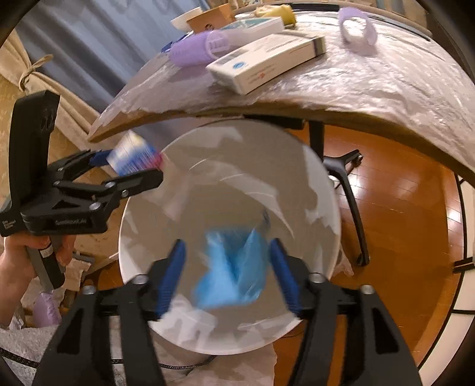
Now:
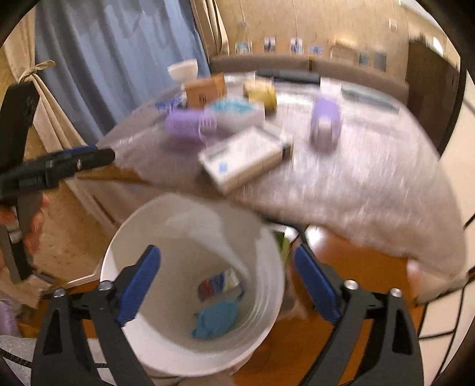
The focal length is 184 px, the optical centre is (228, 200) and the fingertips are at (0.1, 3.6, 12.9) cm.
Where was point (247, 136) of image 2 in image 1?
[266, 38]
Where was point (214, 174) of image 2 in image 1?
[227, 73]
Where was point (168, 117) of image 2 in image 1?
[172, 47]
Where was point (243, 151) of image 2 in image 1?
[262, 47]
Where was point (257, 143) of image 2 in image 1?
[279, 40]
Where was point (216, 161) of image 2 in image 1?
[228, 61]
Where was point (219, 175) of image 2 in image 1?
[235, 71]
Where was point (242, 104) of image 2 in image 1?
[254, 19]
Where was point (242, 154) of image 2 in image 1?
[260, 49]
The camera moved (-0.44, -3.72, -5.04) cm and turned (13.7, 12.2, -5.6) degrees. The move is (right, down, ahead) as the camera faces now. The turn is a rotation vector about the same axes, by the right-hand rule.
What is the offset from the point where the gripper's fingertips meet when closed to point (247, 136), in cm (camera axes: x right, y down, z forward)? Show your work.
Same point in image 1: (266, 38)
Lens distortion: too large to triangulate
Estimated depth ≈ 19.9 cm
Right of the camera ≈ 2.2 cm
Down from the camera ≈ -7.4 cm
Offset = (right, down, depth) − fingertips = (2.2, -7.4, 19.9) − (0.1, 3.6, 12.9) = (2.1, -11.0, 7.0) cm
Is that point where the fingertips would close? no
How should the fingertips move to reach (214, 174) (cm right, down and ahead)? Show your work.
Same point in image 1: (227, 73)
Lens distortion: too large to triangulate
Estimated depth ≈ 17.0 cm
Right of the camera = (x − centre x) × depth / focal length = (214 − 228) × 17.0 / 184 = -1.3 cm
Down from the camera = (y − centre y) × depth / focal length = (174 − 200) × 17.0 / 184 = -2.4 cm
Offset = (right, down, depth) − fingertips = (-1.3, -2.4, 17.0) − (0.1, 3.6, 12.9) = (-1.4, -6.0, 4.1) cm
Is that point where the fingertips would close? no
